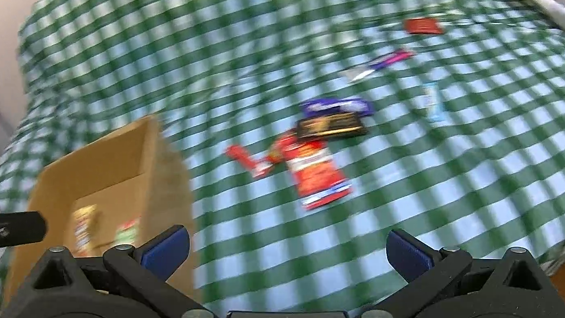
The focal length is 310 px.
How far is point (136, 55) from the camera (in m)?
0.63
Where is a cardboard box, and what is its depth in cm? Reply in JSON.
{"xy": [129, 172], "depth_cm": 48.9}
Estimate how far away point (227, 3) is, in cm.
60.4
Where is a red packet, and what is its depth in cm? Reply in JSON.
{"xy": [321, 183], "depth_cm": 40.4}
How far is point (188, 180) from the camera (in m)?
0.48
